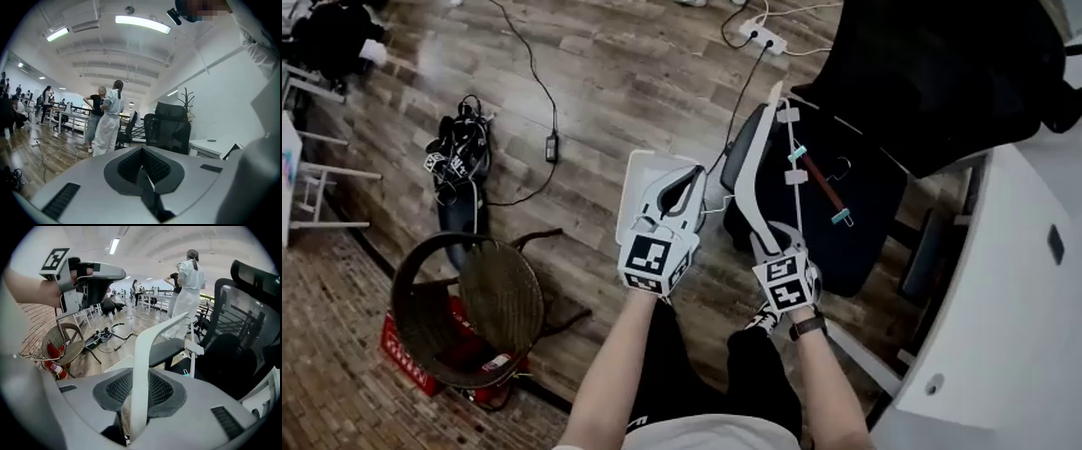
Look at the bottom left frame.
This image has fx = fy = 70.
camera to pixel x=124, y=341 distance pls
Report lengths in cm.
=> 129.2 cm
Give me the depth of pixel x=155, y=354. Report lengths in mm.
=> 255 mm
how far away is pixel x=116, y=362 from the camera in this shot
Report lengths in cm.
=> 90.8 cm
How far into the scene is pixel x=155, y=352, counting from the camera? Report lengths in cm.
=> 26.3 cm
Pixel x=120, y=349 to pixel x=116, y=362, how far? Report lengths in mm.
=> 266 mm
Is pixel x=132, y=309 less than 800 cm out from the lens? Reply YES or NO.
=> YES
